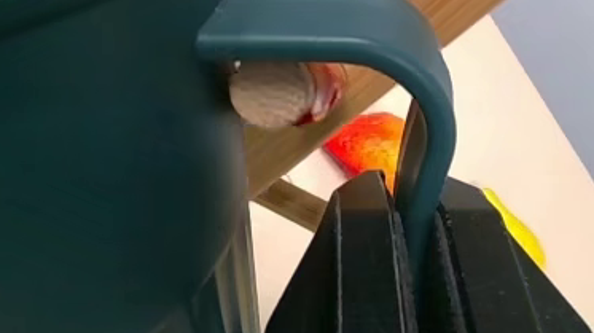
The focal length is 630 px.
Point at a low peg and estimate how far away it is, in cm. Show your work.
Position in the image: (274, 94)
Edges: (230, 95), (339, 95)
Span in the image = 339 - 230 = 109 px
Real span ~ 1.4 cm
Distance from the camera = focal length * real span / span in the image = 630 * 1.4 / 109 = 8.1 cm
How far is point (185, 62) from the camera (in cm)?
7.2
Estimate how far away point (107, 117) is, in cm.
6.6
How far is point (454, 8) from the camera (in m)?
0.126
